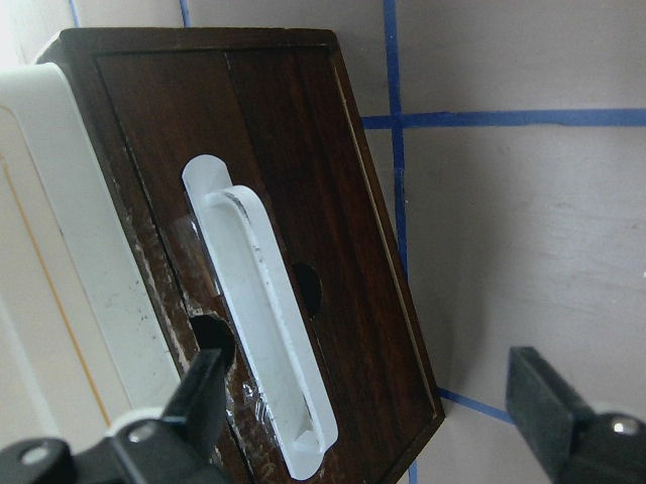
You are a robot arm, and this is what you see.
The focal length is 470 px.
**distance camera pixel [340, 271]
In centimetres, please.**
33.7 centimetres

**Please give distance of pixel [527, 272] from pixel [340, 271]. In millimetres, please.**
130 millimetres

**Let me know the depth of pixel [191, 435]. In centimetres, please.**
11.1 centimetres

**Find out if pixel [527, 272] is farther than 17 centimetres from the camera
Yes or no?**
yes

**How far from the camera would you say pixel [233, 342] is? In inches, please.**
10.5 inches

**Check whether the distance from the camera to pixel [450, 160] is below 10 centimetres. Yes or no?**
no

